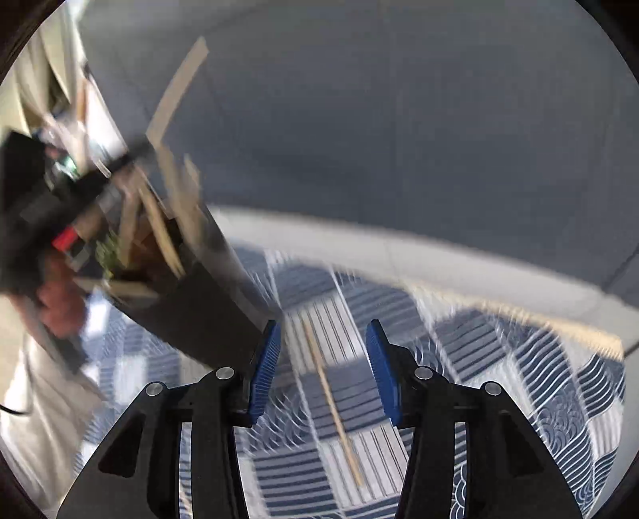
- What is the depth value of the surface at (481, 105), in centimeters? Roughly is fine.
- about 13 cm
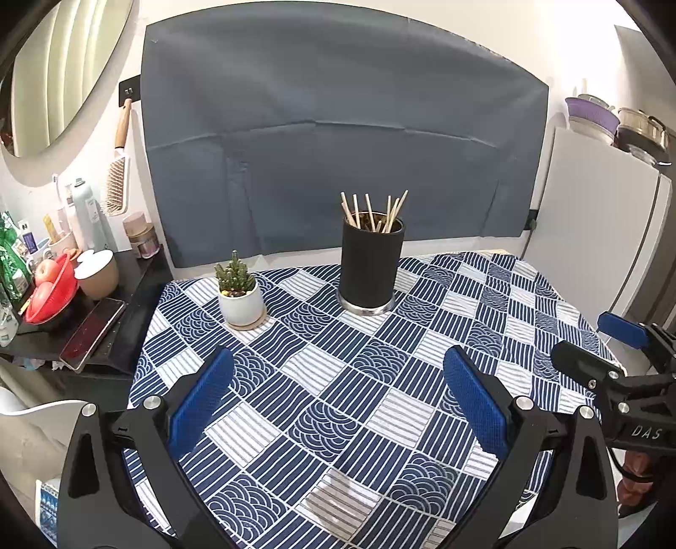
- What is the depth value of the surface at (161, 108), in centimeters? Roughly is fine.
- about 36 cm
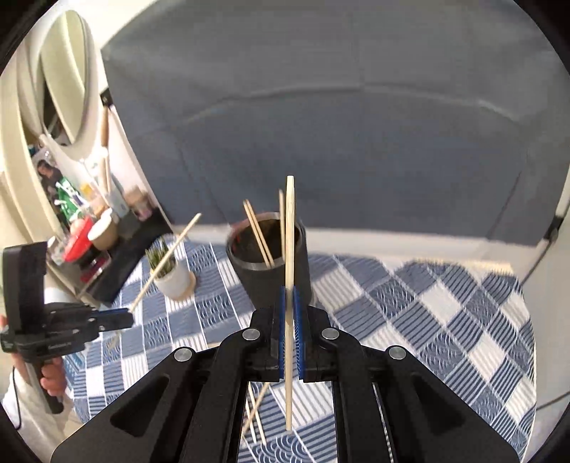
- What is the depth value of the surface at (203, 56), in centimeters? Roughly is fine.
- about 27 cm
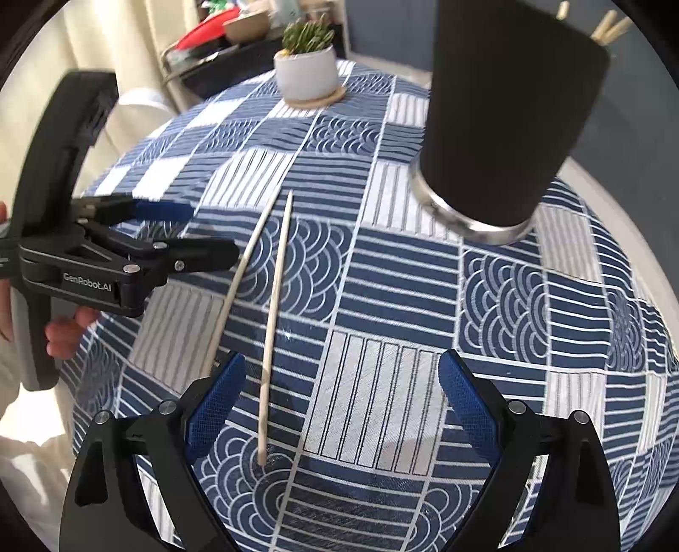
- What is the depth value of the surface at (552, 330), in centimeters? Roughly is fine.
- about 13 cm
